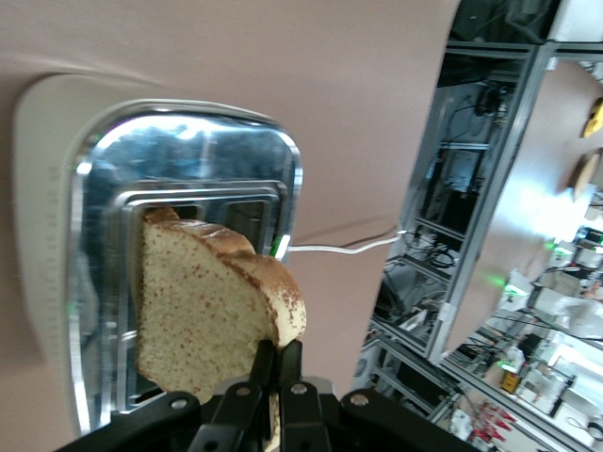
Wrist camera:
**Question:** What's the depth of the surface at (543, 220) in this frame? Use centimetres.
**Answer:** 179.1 cm, roughly.

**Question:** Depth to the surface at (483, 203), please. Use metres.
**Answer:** 1.218 m.

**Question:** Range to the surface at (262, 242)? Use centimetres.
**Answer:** I'd say 26.6 cm.

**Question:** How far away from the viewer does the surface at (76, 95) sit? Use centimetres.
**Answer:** About 20.6 cm from the camera.

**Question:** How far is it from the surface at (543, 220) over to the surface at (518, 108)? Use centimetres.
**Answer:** Best guess: 92.6 cm.

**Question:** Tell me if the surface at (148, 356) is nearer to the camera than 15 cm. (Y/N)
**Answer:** N

